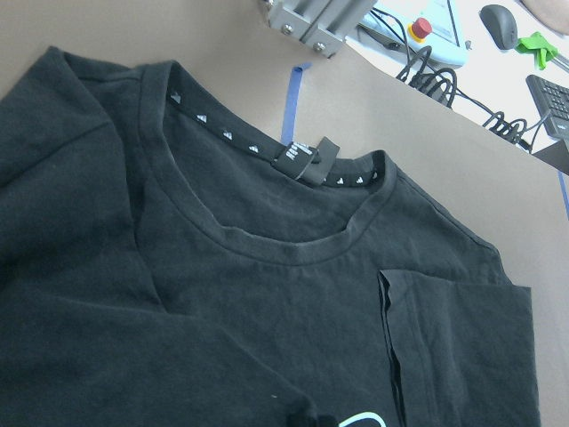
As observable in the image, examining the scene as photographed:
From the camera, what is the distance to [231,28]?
1.073 ft

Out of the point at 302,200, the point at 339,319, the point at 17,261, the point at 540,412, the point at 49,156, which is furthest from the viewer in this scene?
the point at 540,412

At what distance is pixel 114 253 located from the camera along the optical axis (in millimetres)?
220

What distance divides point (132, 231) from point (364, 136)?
0.219m

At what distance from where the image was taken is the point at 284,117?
32.3 cm

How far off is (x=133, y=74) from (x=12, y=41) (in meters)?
0.067

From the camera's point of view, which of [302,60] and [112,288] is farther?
[302,60]

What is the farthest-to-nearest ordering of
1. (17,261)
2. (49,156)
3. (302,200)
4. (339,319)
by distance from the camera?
(302,200)
(339,319)
(49,156)
(17,261)

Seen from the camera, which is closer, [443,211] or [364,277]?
[364,277]

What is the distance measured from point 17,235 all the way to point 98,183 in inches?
1.87

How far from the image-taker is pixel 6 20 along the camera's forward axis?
0.239m

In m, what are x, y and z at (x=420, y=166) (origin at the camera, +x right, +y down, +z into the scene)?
(0.127, -0.046, 0.389)

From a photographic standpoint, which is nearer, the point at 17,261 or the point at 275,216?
the point at 17,261

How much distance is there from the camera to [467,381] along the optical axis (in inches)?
12.19

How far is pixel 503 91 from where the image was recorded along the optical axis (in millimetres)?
760

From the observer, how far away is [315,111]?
343mm

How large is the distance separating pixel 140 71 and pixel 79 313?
5.91 inches

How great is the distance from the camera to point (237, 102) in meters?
0.304

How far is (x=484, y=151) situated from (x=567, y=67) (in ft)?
2.547

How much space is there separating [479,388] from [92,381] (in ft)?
0.889

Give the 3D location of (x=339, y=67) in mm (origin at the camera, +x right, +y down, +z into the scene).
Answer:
(49, -135, 377)

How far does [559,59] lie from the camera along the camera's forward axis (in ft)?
3.255

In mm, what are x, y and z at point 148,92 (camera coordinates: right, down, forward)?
(-85, -76, 255)
